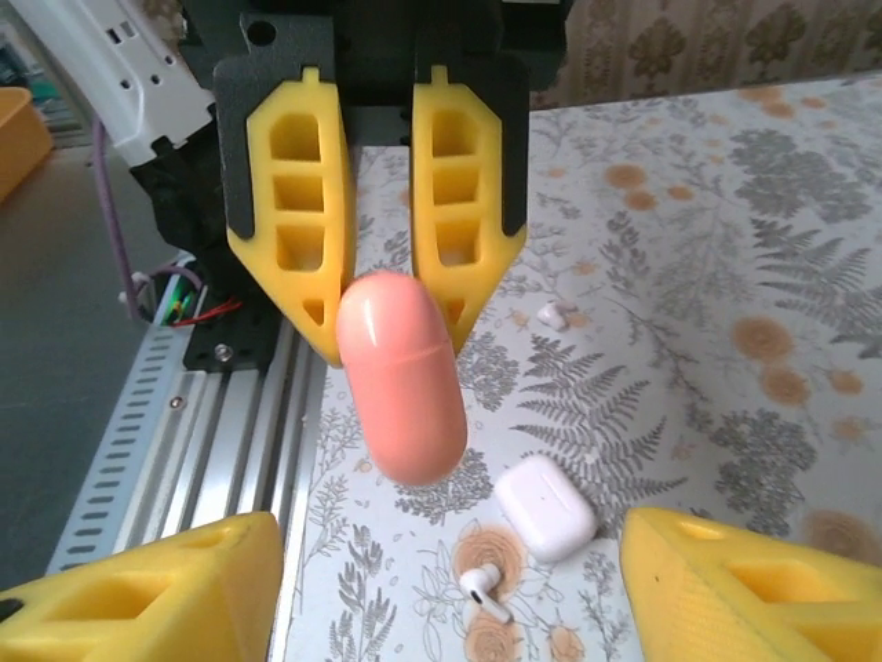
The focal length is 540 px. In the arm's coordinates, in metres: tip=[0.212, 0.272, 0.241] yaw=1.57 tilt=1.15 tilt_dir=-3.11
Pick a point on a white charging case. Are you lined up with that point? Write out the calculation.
White charging case: at (546, 510)
Going straight down, the gripper lands: below the image
Gap right in the image ≈ 0.040 m
Gap up in the image ≈ 0.088 m
Image right, in the arm's axes = (cos(yaw), sin(yaw)) = (cos(1.57), sin(1.57)) = (0.001, 1.000)
Image up, in the arm's axes = (-sin(yaw), cos(yaw)) = (-1.000, 0.001)
Move = gap right × image right + gap up × image up = 0.040 × (0.001, 1.000) + 0.088 × (-1.000, 0.001) = (-0.088, 0.040) m
Goal = tip + move = (0.212, 0.272) + (-0.088, 0.040) = (0.124, 0.312) m
Distance to move = √((-0.088)² + 0.040²) = 0.097 m
Lined up (within 0.02 m)? 0.097 ≥ 0.02, so no
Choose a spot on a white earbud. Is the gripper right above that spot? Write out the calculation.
White earbud: at (476, 582)
Going straight down, the gripper lands: below the image
Gap right in the image ≈ -0.003 m
Gap up in the image ≈ 0.052 m
Image right, in the arm's axes = (cos(yaw), sin(yaw)) = (cos(1.57), sin(1.57)) = (0.001, 1.000)
Image up, in the arm's axes = (-sin(yaw), cos(yaw)) = (-1.000, 0.001)
Move = gap right × image right + gap up × image up = -0.003 × (0.001, 1.000) + 0.052 × (-1.000, 0.001) = (-0.052, -0.003) m
Goal = tip + move = (0.212, 0.272) + (-0.052, -0.003) = (0.160, 0.269) m
Distance to move = √((-0.052)² + (-0.003)²) = 0.052 m
Lined up (within 0.02 m)? 0.052 ≥ 0.02, so no
